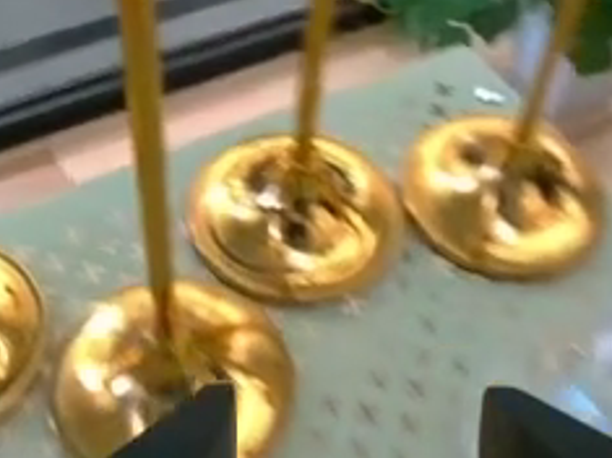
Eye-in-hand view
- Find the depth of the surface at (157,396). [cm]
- 21.8 cm
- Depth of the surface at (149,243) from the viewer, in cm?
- 17.3 cm
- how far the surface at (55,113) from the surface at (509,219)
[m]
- 0.319 m
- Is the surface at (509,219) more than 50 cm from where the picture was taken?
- No
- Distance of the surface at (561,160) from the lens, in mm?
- 276 mm
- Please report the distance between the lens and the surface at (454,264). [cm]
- 26.3 cm
